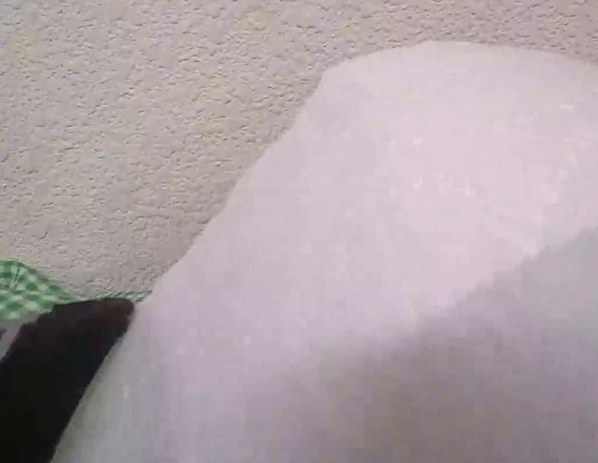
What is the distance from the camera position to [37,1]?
0.201 meters

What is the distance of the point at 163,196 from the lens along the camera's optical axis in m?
0.241

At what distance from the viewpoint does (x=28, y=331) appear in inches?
3.50

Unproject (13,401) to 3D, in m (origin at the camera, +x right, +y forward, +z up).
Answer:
(-0.042, 0.083, -0.026)

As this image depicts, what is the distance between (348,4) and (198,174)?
93mm

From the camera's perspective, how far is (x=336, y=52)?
213 millimetres

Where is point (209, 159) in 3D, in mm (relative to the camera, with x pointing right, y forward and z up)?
(-37, 234, 29)

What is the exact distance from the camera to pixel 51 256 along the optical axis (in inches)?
10.01

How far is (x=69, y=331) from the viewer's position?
3.93 inches

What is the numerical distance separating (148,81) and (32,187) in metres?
0.072

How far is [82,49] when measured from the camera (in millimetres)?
210

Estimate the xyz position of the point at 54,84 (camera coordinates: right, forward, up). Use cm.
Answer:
(-9.8, 21.6, 5.8)

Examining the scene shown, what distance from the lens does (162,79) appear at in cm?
21.7

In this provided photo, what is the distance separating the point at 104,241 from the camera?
25.1cm
